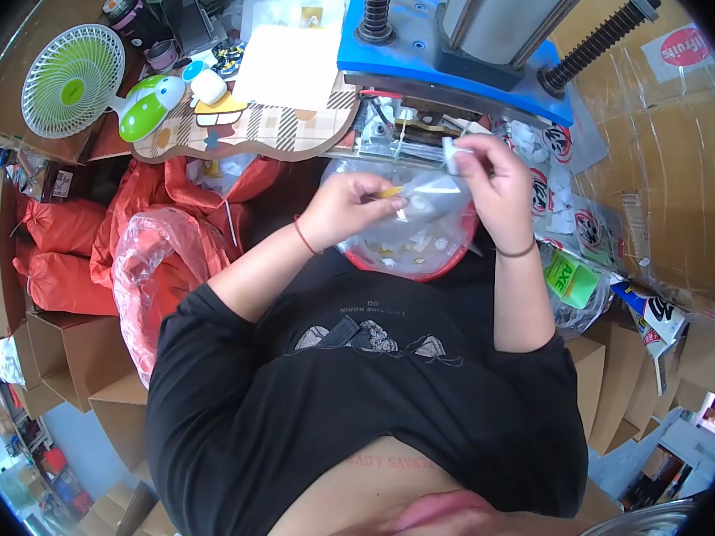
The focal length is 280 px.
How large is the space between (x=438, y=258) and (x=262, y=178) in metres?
0.447

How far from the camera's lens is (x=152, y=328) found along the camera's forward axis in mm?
406

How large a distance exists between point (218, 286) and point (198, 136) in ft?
0.993

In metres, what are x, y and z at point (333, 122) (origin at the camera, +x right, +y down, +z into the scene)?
(-0.038, -0.239, 0.404)

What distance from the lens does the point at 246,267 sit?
0.314m

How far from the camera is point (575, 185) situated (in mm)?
310

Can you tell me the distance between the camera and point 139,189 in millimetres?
557

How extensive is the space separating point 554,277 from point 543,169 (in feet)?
0.694

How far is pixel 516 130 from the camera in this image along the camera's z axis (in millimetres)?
371

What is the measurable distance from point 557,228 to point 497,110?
0.845ft

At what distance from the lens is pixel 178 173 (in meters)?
0.519

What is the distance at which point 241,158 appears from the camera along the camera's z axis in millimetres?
559

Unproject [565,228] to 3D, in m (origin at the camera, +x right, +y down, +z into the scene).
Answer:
(0.370, -0.070, 0.380)

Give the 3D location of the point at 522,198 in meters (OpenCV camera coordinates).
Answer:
(0.166, -0.070, 0.233)

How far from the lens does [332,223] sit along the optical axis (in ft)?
0.976

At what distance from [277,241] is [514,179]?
26.9 cm

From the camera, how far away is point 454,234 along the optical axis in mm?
589

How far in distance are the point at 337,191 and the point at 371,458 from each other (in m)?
0.270
